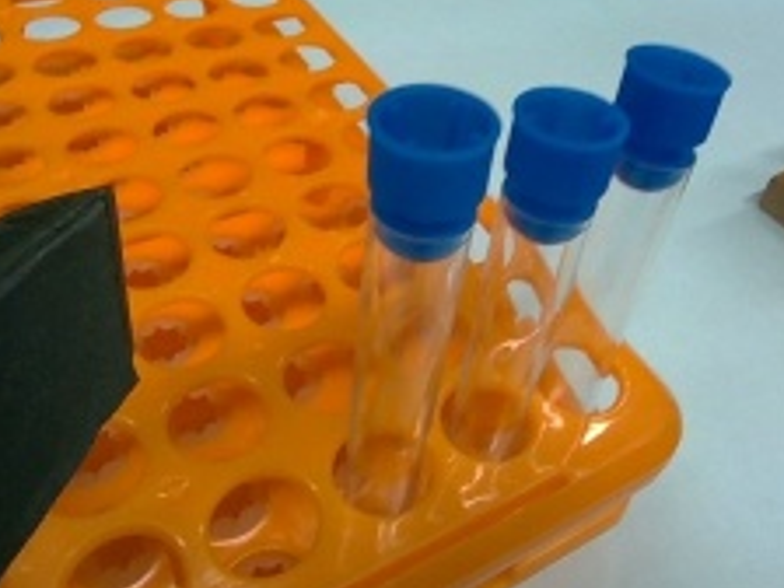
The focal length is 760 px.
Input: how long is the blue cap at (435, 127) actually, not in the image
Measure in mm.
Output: 22 mm
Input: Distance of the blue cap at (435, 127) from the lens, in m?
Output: 0.097 m
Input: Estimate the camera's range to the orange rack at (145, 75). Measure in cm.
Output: 22.4 cm
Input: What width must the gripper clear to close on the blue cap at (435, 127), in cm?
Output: 1.4 cm
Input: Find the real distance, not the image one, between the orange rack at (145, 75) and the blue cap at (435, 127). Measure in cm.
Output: 15.4 cm
